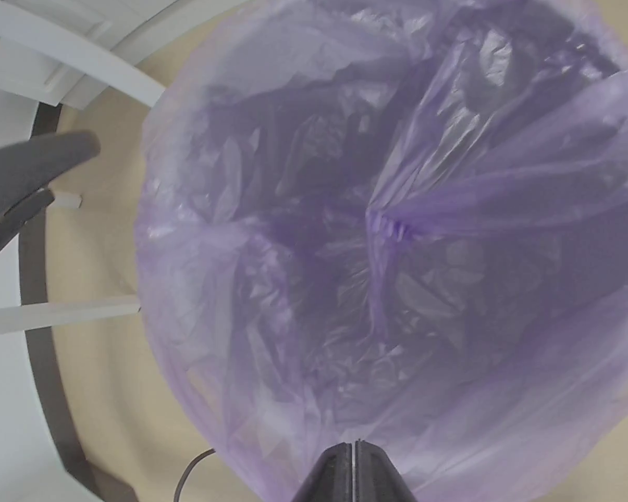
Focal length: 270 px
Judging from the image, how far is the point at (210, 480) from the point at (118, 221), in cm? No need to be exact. 55 cm
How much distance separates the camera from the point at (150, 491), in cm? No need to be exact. 47 cm
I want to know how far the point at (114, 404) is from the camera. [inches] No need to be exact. 20 in
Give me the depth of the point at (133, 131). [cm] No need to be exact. 52 cm
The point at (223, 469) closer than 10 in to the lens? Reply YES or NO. NO
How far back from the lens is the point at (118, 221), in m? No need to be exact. 0.51 m
